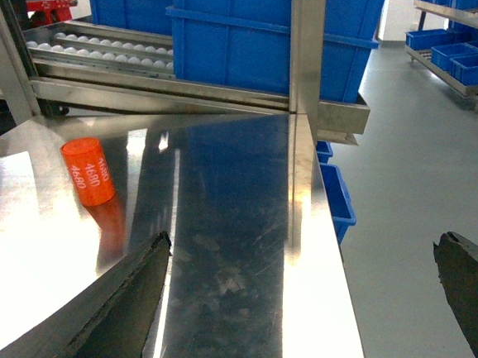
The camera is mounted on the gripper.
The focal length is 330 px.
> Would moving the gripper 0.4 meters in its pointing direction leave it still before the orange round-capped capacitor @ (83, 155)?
no
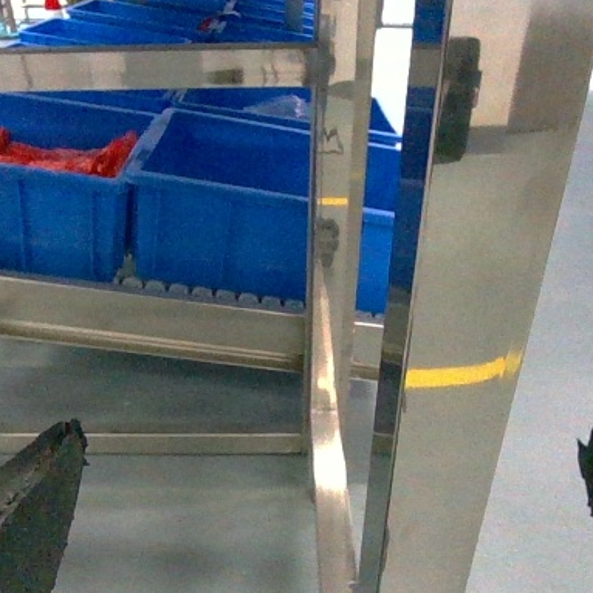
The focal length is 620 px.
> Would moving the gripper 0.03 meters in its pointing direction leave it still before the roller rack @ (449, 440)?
yes
